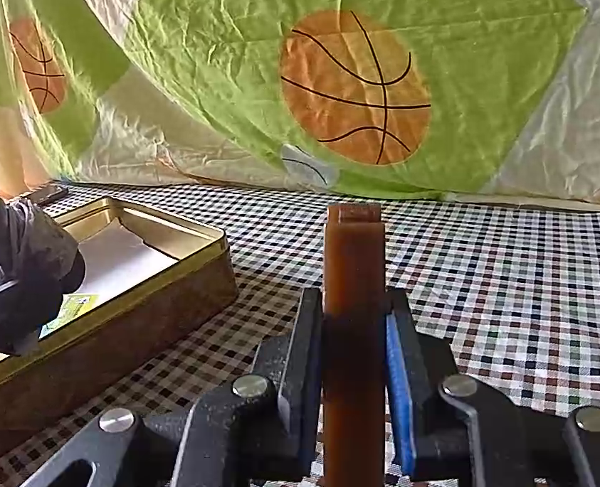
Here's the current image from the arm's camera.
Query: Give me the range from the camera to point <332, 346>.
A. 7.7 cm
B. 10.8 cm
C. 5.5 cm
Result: B. 10.8 cm
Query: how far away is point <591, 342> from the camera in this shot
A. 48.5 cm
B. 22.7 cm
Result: B. 22.7 cm
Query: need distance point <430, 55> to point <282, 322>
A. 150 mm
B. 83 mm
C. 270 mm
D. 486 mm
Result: C. 270 mm
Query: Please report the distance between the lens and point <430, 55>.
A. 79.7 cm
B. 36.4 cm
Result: B. 36.4 cm
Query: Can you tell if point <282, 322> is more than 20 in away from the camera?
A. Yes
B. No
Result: B. No
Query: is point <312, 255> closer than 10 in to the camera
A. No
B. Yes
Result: A. No
